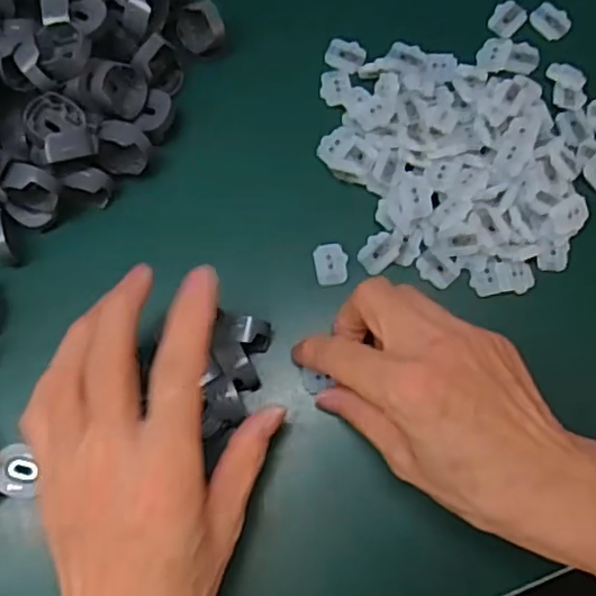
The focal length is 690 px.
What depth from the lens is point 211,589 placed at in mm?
283

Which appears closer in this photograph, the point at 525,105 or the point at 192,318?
the point at 192,318

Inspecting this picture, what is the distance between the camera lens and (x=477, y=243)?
35.5cm

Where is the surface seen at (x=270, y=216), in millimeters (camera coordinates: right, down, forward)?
(-16, -48, 405)

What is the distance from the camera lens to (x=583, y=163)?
37.3cm

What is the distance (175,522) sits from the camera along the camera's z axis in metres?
0.264

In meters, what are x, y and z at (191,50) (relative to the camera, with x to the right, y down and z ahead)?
(-0.059, -0.138, 0.389)

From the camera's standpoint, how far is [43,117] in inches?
13.72

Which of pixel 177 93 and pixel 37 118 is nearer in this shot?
pixel 37 118

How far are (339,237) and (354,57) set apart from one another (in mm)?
103

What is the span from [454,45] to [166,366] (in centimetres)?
25.7

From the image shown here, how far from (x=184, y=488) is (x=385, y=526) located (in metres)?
0.130

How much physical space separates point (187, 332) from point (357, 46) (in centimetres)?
21.5

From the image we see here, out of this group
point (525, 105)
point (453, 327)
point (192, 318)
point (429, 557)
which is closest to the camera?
point (192, 318)

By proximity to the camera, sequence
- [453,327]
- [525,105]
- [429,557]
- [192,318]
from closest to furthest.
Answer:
[192,318], [453,327], [429,557], [525,105]

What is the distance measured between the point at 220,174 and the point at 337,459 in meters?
0.174

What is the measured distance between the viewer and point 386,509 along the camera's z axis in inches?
13.86

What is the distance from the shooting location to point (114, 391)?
272 mm

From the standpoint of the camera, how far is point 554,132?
38.3 cm

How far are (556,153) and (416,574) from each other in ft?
0.756

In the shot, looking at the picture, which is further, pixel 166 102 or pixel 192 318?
pixel 166 102

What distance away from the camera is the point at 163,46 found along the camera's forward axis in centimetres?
37.0

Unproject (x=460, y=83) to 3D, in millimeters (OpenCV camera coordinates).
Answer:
(91, -120, 389)
